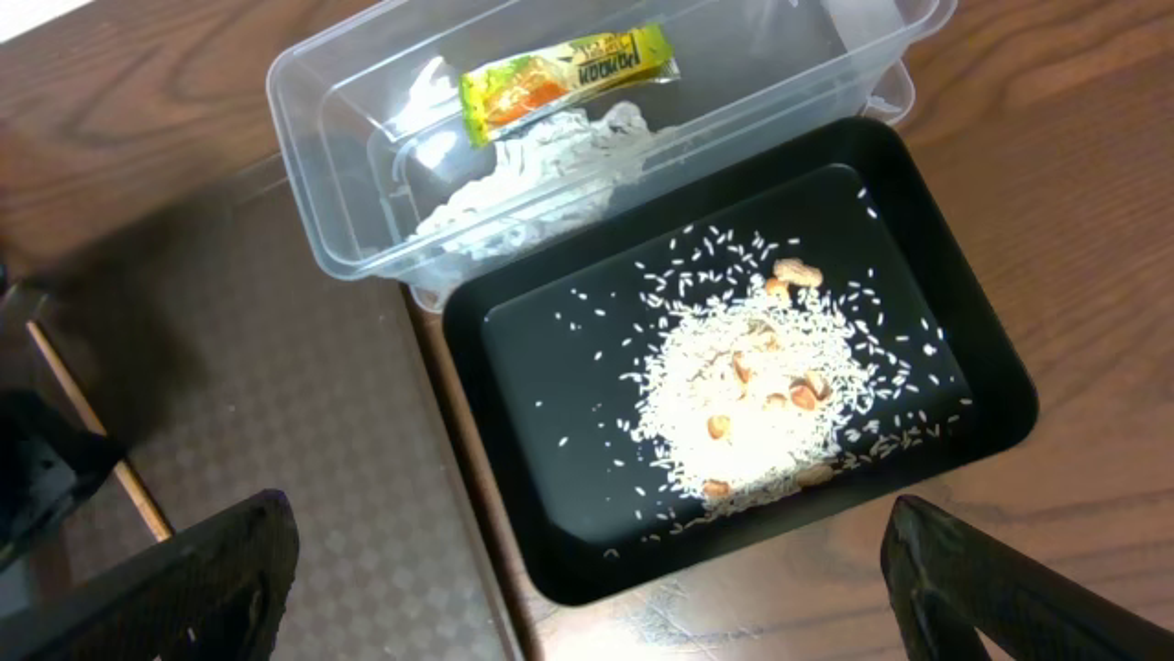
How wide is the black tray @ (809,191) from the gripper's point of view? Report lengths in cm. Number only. 27.5
